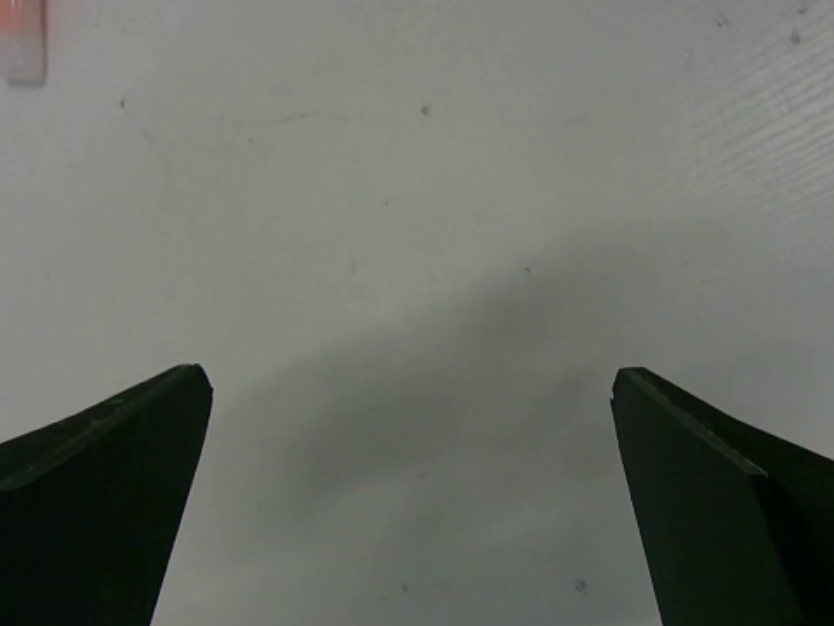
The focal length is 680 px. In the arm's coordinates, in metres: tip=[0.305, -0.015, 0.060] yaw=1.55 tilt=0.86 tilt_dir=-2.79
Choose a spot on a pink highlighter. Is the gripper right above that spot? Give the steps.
Pink highlighter: pixel (0, 40)
Spot straight below the gripper: (498, 340)
Offset right in the image ~ -0.193 m
Offset up in the image ~ 0.108 m
Image right, in the arm's axes = (cos(yaw), sin(yaw)) = (cos(1.55), sin(1.55)) = (0.021, 1.000)
Image up, in the arm's axes = (-sin(yaw), cos(yaw)) = (-1.000, 0.021)
Move = offset right * image right + offset up * image up = -0.193 * (0.021, 1.000) + 0.108 * (-1.000, 0.021) = (-0.112, -0.191) m
New position = tip + move = (0.305, -0.015) + (-0.112, -0.191) = (0.193, -0.206) m
Length of the move = sqrt((-0.112)**2 + (-0.191)**2) = 0.221 m
Lined up (within 0.02 m)? 0.221 >= 0.02, so no
